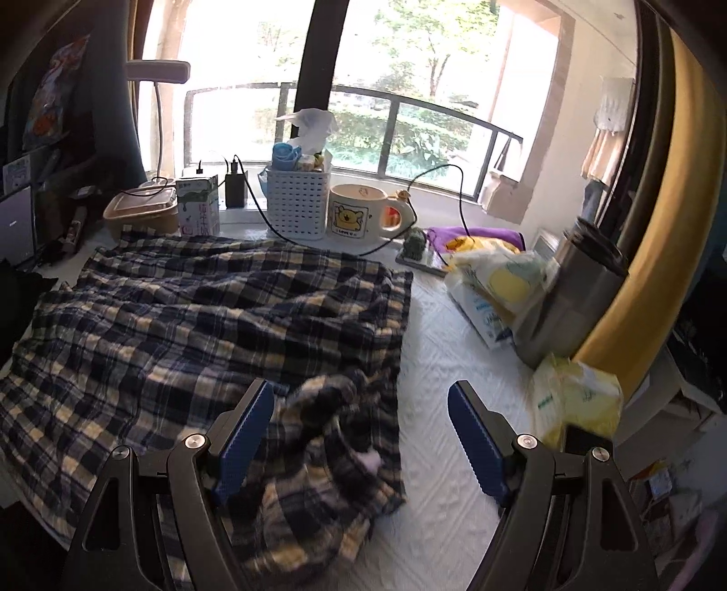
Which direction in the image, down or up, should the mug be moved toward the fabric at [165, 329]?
down
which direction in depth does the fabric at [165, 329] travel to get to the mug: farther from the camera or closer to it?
farther
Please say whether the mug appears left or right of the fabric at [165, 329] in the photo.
right
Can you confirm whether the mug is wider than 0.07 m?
yes
